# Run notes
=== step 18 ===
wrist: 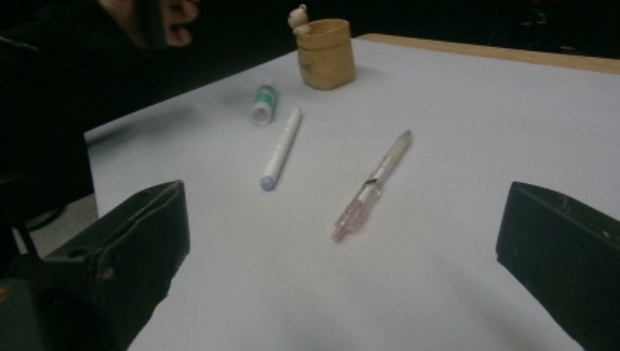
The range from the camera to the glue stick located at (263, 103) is 15.5 in.
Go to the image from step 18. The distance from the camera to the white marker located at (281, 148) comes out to 12.7 in.
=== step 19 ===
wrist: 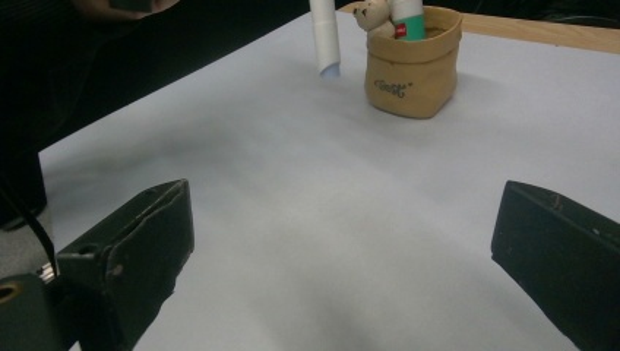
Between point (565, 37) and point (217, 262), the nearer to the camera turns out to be point (217, 262).
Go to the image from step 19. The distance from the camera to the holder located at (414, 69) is 10.3 in.
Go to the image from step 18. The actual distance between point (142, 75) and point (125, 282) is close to 22.4 in.
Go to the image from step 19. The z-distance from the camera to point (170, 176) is 12.6 in.
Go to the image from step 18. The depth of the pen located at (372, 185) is 10.0 in.
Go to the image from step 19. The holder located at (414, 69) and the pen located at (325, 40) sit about 4.8 in from each other.
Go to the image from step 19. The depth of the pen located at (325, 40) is 6.6 in.
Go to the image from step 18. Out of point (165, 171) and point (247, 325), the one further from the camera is point (165, 171).
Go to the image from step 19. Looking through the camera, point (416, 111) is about 11.4 in away.
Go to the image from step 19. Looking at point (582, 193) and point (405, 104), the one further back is point (405, 104).
